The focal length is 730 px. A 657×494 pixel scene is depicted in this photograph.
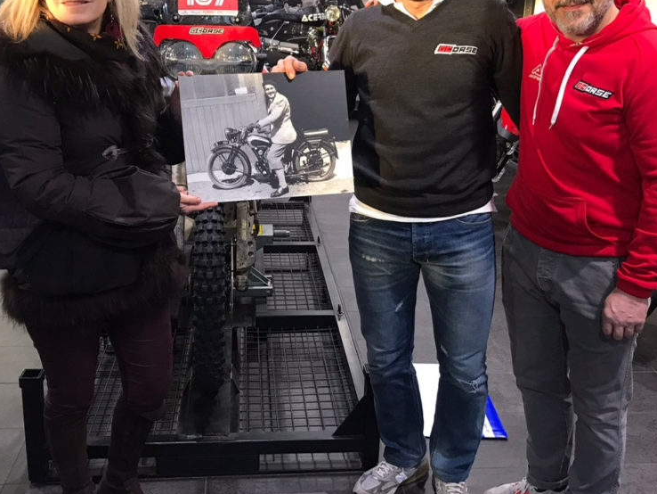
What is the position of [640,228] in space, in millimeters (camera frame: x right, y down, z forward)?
(613, -36, 1435)

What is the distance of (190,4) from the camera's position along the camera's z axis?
2534 millimetres

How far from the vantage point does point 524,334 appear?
1.74 meters

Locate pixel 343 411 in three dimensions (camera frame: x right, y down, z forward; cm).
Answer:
(5, 55, 246)

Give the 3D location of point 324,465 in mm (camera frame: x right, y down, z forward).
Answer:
(-12, 645, 2183)

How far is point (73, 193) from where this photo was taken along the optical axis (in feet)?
4.54

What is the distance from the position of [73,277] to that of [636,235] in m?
1.13

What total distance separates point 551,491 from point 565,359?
0.43m

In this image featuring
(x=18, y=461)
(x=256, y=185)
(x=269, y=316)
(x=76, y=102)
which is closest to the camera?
(x=76, y=102)

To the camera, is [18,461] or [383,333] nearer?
[383,333]

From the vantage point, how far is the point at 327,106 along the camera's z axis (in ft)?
5.47

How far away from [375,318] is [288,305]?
1.54 metres

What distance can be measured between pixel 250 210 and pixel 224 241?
0.58m

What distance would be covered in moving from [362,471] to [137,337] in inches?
34.3

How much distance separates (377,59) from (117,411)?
1.04 meters

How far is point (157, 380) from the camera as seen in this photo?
168 cm

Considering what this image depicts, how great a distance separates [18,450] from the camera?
2.22 meters

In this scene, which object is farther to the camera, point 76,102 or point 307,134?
point 307,134

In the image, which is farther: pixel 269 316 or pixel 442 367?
pixel 269 316

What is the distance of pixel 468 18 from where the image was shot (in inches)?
61.0

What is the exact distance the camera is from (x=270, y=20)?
23.5 feet

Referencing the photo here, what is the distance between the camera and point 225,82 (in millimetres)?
1627

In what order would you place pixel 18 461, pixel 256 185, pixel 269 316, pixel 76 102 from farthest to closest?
pixel 269 316, pixel 18 461, pixel 256 185, pixel 76 102
